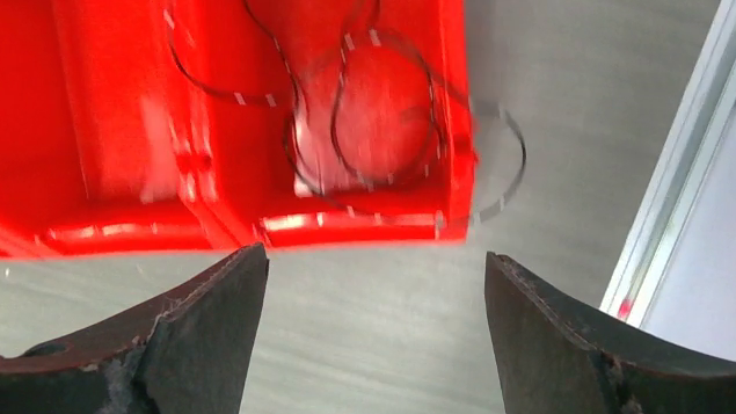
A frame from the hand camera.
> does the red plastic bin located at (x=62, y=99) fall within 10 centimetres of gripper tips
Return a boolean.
False
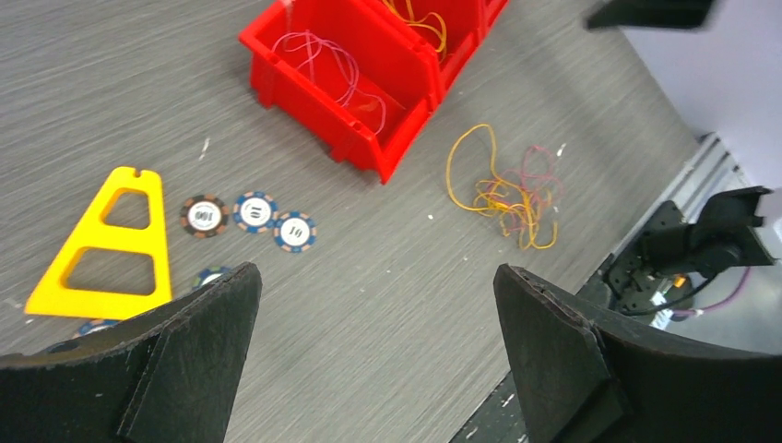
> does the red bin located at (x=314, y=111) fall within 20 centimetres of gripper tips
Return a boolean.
False
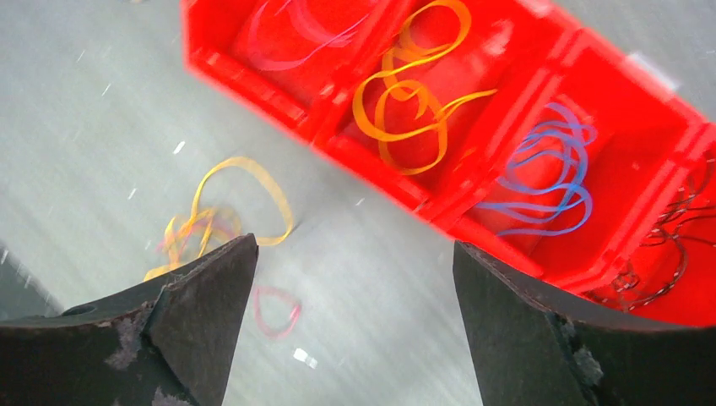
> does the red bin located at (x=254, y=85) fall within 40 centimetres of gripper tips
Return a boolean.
True
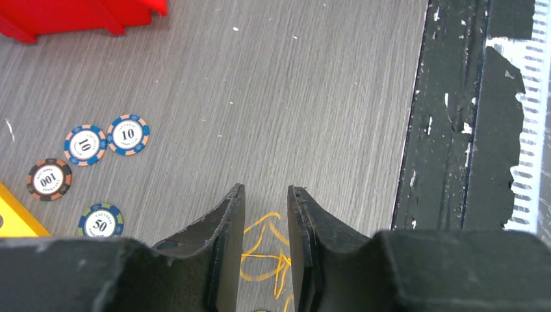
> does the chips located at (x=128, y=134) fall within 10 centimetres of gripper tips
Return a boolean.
False
